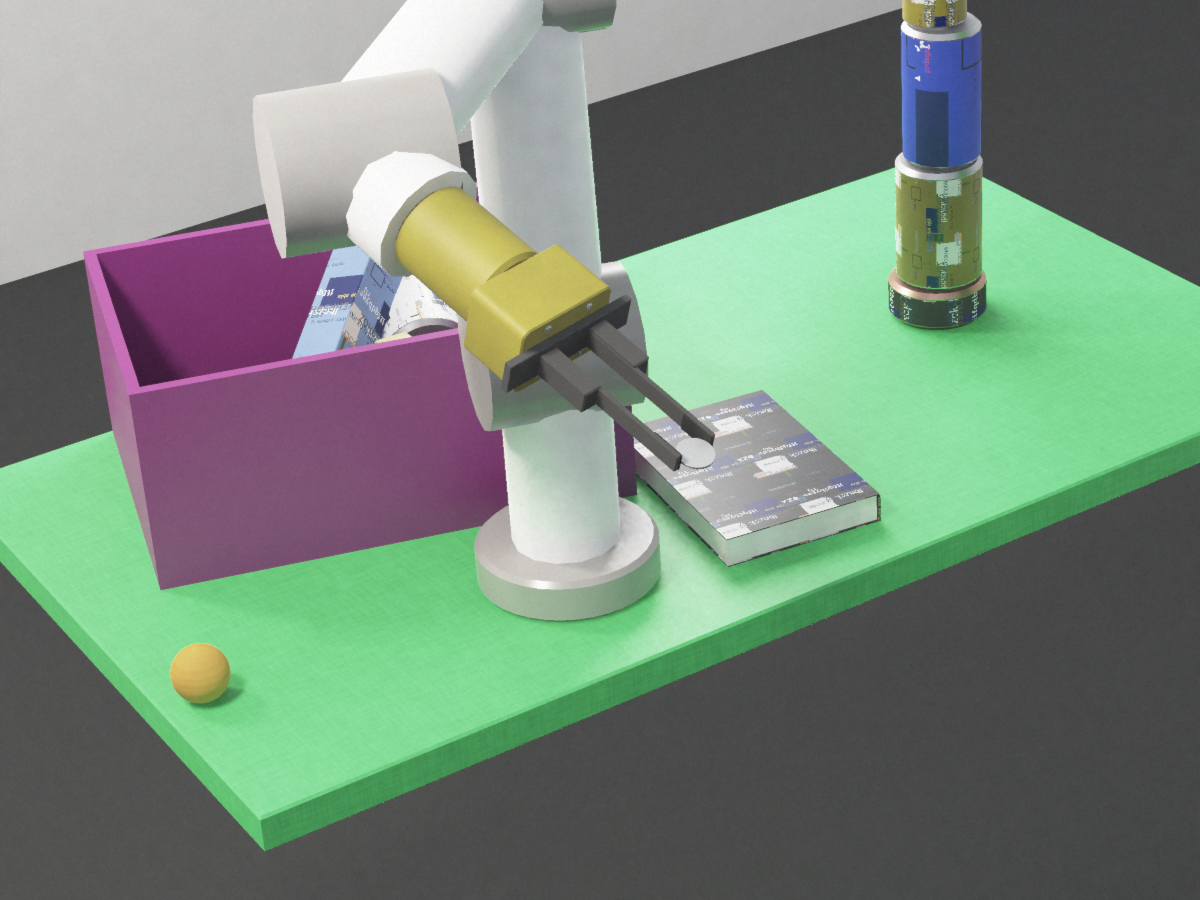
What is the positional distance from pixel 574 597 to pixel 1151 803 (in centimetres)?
139.3

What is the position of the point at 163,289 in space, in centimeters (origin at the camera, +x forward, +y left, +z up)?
(238.7, 35.6, 13.1)

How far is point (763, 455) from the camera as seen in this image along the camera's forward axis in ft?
7.55

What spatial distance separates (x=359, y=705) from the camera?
6.815 ft

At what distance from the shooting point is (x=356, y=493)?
2.24 metres

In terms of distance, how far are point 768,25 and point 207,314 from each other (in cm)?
307.7

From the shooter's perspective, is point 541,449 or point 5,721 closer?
point 541,449

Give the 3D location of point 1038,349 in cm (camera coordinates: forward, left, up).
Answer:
(247.7, -37.1, 8.5)

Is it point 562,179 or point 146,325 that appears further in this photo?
point 146,325

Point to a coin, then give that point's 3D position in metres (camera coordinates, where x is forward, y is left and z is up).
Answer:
(696, 453), at (1.744, -0.058, -0.002)

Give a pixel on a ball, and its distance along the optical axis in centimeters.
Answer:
[200, 673], 206.5 centimeters

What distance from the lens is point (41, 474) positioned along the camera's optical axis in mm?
2394

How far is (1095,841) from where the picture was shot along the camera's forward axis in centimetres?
328.3

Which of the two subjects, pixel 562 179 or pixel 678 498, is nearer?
pixel 562 179

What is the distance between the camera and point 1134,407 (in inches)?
93.74

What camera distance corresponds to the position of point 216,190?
484.9cm

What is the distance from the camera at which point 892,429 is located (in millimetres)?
2374

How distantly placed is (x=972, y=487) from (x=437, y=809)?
1.28 meters

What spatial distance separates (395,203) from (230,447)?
428 mm
